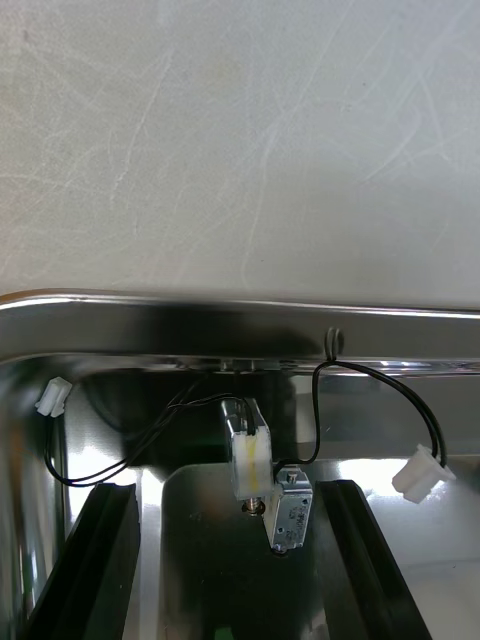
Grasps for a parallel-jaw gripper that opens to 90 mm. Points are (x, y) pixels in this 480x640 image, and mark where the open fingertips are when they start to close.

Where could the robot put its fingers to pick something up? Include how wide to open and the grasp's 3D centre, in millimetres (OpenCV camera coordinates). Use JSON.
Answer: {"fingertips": [[206, 504], [326, 436]], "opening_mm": 42, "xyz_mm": [11, 48, 118]}

